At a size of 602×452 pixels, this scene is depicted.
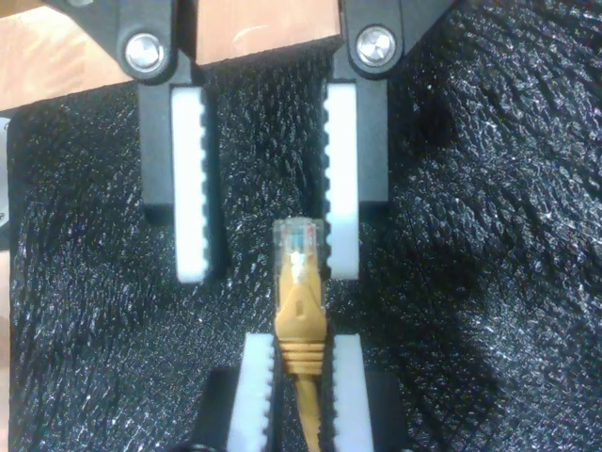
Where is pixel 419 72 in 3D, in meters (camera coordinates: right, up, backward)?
(0.078, 0.106, -0.400)

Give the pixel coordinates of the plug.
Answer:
(294,237)

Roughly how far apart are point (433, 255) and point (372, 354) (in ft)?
0.24

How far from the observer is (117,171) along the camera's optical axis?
43.6cm

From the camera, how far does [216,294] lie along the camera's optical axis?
398mm

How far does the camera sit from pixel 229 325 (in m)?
0.39

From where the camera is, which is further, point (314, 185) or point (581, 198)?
point (314, 185)

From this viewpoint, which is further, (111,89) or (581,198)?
(111,89)

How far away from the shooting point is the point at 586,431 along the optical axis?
329 millimetres

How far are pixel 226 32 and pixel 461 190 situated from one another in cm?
32.2

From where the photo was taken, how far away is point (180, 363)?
0.39 metres

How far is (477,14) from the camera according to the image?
403 millimetres

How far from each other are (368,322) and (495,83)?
0.592 ft

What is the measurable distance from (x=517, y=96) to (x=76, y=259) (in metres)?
0.33

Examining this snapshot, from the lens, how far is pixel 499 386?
0.34m

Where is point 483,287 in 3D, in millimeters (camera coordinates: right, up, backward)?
(110, -40, -360)

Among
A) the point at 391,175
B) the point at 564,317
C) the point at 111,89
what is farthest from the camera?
the point at 111,89

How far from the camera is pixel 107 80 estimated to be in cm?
60.1
